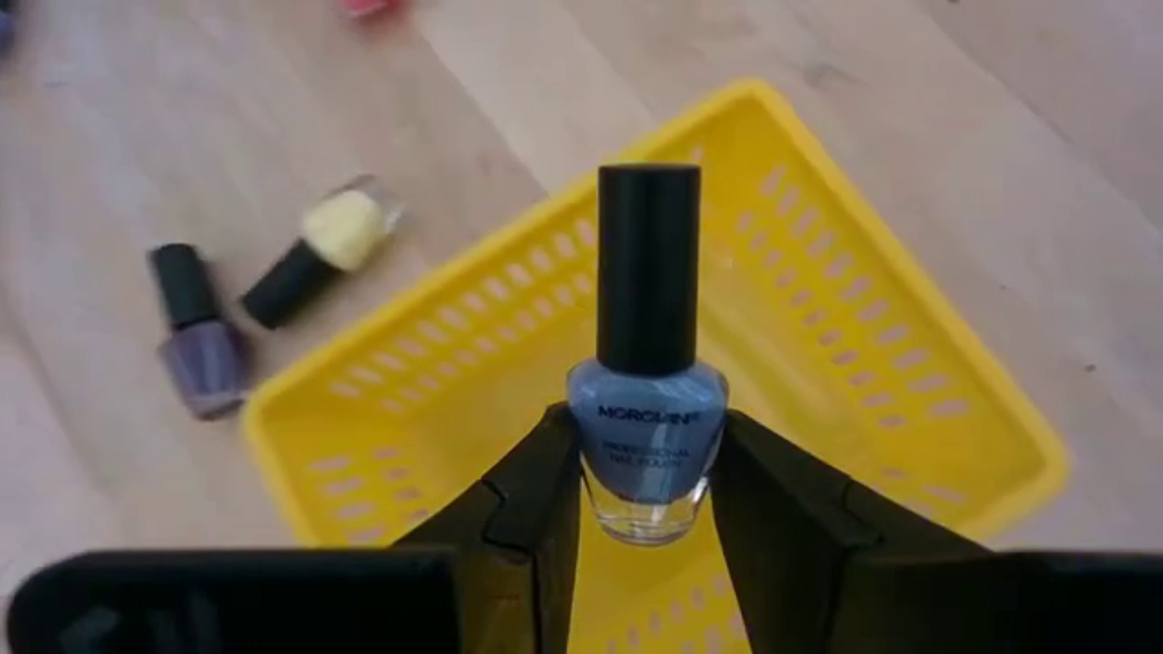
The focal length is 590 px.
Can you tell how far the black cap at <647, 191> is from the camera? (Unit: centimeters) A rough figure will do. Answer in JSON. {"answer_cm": 9}
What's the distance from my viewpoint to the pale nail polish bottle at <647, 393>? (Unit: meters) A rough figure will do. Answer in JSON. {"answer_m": 0.09}
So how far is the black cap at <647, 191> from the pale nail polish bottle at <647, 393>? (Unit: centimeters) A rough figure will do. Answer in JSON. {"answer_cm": 3}
